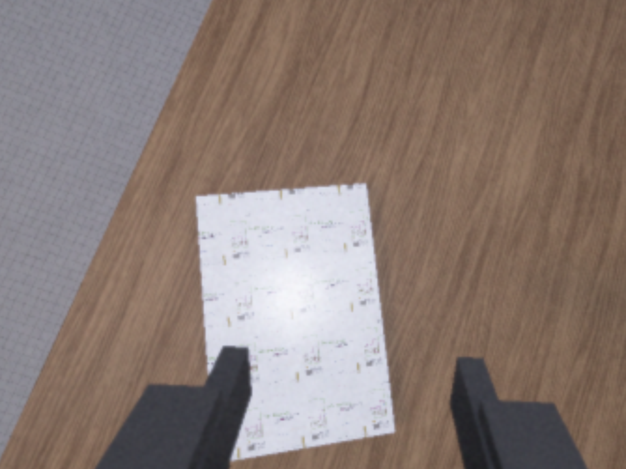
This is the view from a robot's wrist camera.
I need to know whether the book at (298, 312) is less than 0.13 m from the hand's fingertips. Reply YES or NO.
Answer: NO.
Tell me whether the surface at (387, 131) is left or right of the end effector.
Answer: Right.
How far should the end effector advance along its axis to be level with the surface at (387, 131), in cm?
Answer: Around 37.1 cm.
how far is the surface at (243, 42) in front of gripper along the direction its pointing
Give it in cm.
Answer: Around 39.5 cm.
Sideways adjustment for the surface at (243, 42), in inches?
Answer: Left 5.1 in.
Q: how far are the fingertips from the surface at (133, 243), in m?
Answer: Around 0.358 m.
